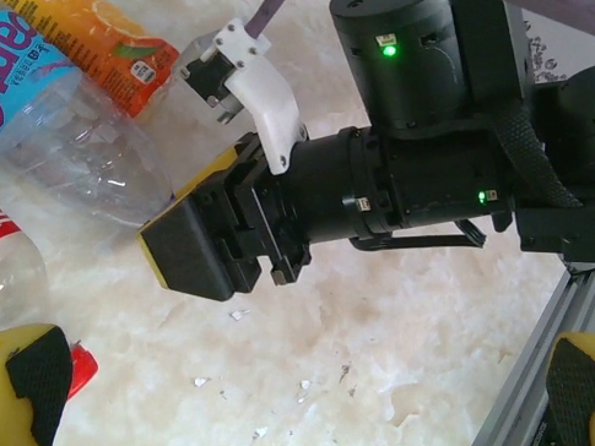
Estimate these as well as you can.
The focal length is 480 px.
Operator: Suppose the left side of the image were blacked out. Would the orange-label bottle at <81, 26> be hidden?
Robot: yes
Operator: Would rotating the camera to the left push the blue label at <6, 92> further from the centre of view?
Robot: no
